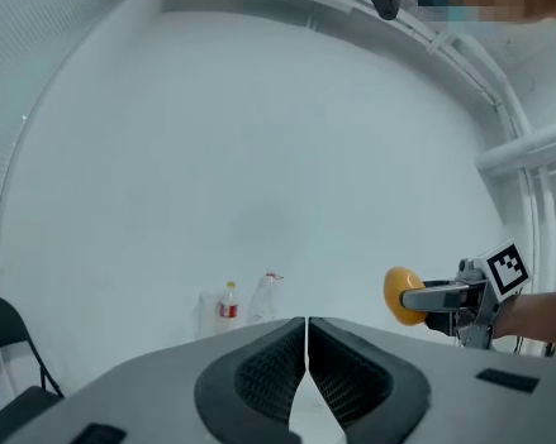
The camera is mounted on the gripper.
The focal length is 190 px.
What is the distance between the point at (x=196, y=262) and the point at (x=460, y=144), measured point to point, in millimeters?
About 2077 mm.
Please compute the straight-line distance between the point at (x=350, y=122) and the point at (x=190, y=144). I need it in millimeters.
About 835 mm.
Looking at this photo, is the point at (x=383, y=75) farther from the camera than the point at (x=190, y=144)? True or false?
True.
What's the straight distance from the point at (x=479, y=191) over to the point at (x=383, y=75), in millimeters?
About 1261 mm.
distance camera the point at (x=398, y=120)
I need it in millimeters.
About 1027 mm.
How far back from the lens is the point at (x=479, y=191), in millimeters?
About 1086 mm.
Which of the two, the point at (x=460, y=144) or the point at (x=196, y=262), is further from the camera?
The point at (x=460, y=144).
camera to the point at (x=350, y=122) distance pls
I need it in millimeters.
About 952 mm.
